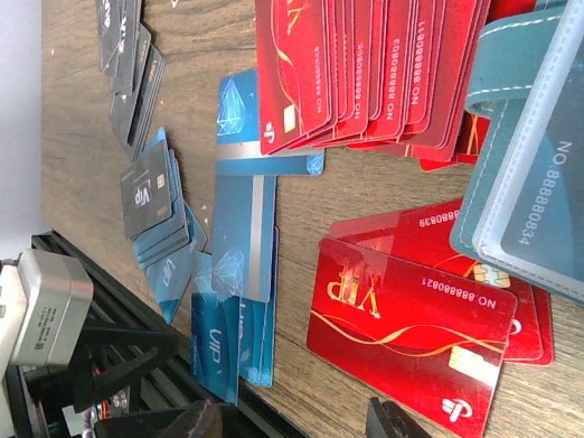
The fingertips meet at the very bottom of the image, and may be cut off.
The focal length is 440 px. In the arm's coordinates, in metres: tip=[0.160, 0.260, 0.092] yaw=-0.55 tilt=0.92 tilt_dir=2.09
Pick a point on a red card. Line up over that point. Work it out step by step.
Red card: pixel (418, 331)
Spot straight below the gripper: (470, 364)
Gap right in the picture ≈ -0.019 m
Gap up in the picture ≈ 0.010 m
Picture right, in the arm's axes = (cos(yaw), sin(yaw)) = (cos(-0.55), sin(-0.55)) = (0.853, -0.523)
Picture up, in the arm's axes = (-sin(yaw), cos(yaw)) = (0.523, 0.853)
Move = gap right * picture right + gap up * picture up = -0.019 * (0.853, -0.523) + 0.010 * (0.523, 0.853) = (-0.011, 0.018) m
Goal = tip + move = (0.160, 0.260) + (-0.011, 0.018) = (0.149, 0.278) m
Distance to move = sqrt((-0.011)^2 + 0.018^2) = 0.021 m
Lined up before moving (within 0.02 m)? 0.021 >= 0.02, so no
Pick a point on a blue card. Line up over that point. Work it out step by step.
Blue card: pixel (245, 198)
Spot straight below the gripper: (470, 364)
Gap right in the picture ≈ -0.122 m
Gap up in the picture ≈ 0.066 m
Picture right, in the arm's axes = (cos(yaw), sin(yaw)) = (cos(-0.55), sin(-0.55)) = (0.853, -0.523)
Picture up, in the arm's axes = (-sin(yaw), cos(yaw)) = (0.523, 0.853)
Move = gap right * picture right + gap up * picture up = -0.122 * (0.853, -0.523) + 0.066 * (0.523, 0.853) = (-0.070, 0.120) m
Goal = tip + move = (0.160, 0.260) + (-0.070, 0.120) = (0.090, 0.380) m
Distance to move = sqrt((-0.070)^2 + 0.120^2) = 0.139 m
Lined up before moving (within 0.02 m)? 0.139 >= 0.02, so no
